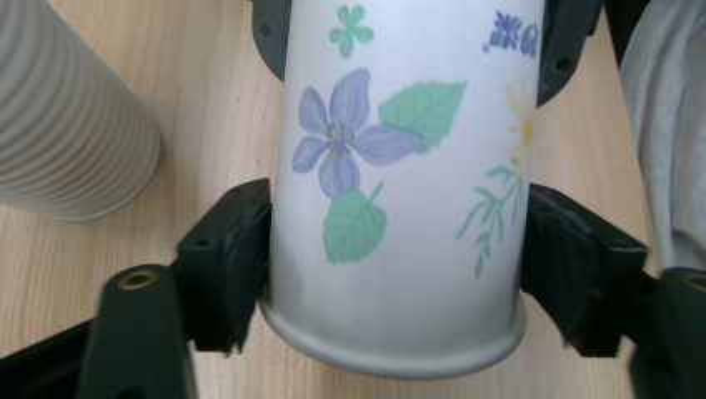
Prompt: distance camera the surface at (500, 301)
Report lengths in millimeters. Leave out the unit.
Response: 77

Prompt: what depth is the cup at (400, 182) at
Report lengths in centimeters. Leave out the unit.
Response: 7

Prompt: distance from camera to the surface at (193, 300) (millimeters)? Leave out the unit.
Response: 70

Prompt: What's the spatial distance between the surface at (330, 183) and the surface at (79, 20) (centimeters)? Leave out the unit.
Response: 22

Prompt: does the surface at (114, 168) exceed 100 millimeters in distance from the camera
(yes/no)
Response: yes

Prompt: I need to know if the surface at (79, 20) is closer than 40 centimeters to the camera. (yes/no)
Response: yes

